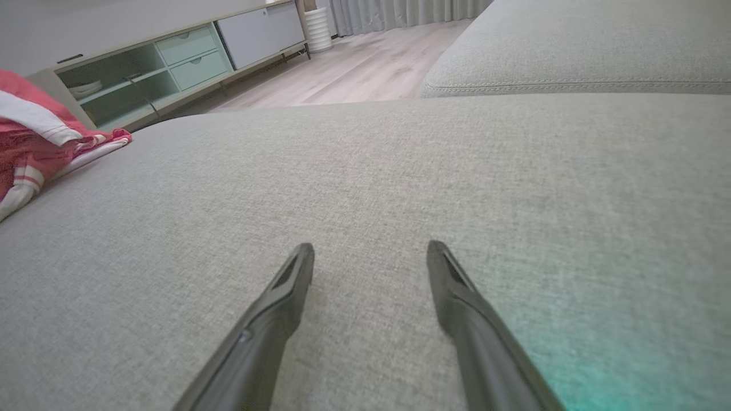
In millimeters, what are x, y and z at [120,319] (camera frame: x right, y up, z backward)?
(-102, -38, -114)

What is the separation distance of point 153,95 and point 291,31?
1.341m

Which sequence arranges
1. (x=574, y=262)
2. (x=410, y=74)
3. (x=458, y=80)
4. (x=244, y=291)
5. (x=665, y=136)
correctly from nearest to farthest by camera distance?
1. (x=574, y=262)
2. (x=244, y=291)
3. (x=665, y=136)
4. (x=458, y=80)
5. (x=410, y=74)

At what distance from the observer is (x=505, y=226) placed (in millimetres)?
105

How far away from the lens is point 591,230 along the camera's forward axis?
96 millimetres

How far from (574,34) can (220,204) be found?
1.655ft

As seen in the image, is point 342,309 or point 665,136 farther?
point 665,136

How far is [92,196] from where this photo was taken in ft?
0.739

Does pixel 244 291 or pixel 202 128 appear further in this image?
pixel 202 128

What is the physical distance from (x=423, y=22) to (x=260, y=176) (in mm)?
3659

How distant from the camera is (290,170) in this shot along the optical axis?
0.575 ft

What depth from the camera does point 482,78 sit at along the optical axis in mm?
387

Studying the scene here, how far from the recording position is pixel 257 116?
0.307 m

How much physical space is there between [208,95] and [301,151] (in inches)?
101.80

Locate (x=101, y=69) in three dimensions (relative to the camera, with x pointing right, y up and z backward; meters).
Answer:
(-1.496, 0.904, -1.518)

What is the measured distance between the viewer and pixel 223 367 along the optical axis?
6.1 cm

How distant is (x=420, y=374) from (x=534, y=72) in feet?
1.400

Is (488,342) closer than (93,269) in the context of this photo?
Yes

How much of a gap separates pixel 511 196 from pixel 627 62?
369 millimetres

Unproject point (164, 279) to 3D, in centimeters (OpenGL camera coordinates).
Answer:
(-9.1, -2.3, -12.5)

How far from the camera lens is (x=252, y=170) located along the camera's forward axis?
18.8 cm

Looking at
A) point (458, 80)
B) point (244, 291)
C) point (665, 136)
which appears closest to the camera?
point (244, 291)

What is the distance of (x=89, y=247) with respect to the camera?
6.44 inches
